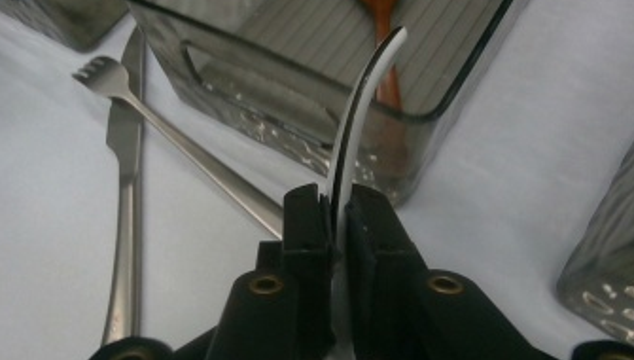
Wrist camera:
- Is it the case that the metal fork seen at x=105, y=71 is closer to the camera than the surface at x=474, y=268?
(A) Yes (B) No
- (B)
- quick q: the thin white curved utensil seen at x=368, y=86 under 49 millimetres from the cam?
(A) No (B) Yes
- (A)
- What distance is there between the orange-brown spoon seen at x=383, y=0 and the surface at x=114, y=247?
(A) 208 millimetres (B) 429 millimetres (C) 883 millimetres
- (A)
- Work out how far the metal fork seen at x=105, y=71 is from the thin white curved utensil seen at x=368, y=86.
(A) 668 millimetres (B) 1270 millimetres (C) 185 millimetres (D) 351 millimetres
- (C)
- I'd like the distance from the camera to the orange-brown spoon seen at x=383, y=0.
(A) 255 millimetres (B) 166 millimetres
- (A)
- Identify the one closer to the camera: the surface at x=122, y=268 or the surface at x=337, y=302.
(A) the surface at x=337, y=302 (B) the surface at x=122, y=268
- (A)
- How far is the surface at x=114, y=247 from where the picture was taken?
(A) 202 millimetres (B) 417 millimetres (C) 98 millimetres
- (A)
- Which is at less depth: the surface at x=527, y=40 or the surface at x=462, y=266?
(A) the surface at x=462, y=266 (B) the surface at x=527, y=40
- (A)
